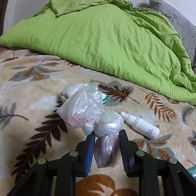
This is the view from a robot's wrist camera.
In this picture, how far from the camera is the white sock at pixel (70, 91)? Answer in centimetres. 17.9 centimetres from the camera.
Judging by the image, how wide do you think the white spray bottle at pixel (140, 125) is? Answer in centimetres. It measures about 2.9 centimetres.
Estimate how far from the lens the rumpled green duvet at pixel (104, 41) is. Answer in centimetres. That's 36.7 centimetres.
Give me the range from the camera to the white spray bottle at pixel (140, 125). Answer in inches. The camera is 8.7 inches from the white spray bottle at pixel (140, 125).
